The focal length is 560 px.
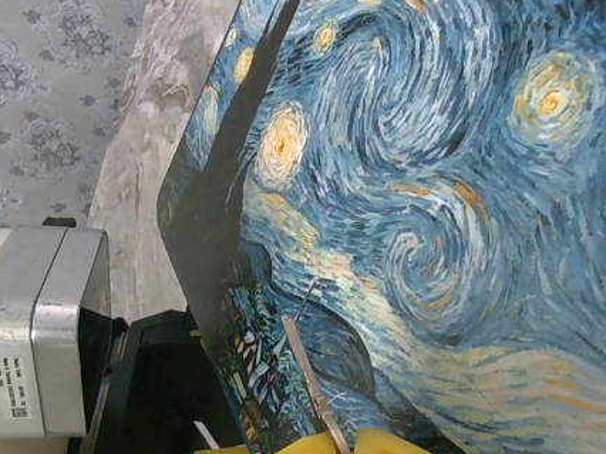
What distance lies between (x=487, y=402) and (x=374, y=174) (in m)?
0.048

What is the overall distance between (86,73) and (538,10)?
55.0cm

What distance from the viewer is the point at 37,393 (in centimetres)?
13.2

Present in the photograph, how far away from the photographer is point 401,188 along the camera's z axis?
101 mm

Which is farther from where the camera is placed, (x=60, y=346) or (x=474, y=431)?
(x=60, y=346)

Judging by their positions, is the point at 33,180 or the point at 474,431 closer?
the point at 474,431

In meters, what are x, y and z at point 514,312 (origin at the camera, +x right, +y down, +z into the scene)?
(0.031, 0.012, 0.078)

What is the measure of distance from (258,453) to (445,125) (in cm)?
8.7

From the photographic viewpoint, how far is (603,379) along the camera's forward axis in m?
0.066

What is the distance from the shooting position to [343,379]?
10.7cm

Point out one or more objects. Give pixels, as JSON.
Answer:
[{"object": "thin key", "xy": [313, 382]}]

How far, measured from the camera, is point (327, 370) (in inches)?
4.37

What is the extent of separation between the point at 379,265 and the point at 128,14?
0.543 metres

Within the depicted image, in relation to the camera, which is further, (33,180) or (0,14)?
(33,180)

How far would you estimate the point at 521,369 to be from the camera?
76 mm

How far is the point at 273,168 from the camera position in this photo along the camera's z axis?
13.8 cm

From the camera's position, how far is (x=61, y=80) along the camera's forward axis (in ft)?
1.820

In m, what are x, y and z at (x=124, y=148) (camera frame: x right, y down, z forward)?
(-0.151, -0.066, 0.487)
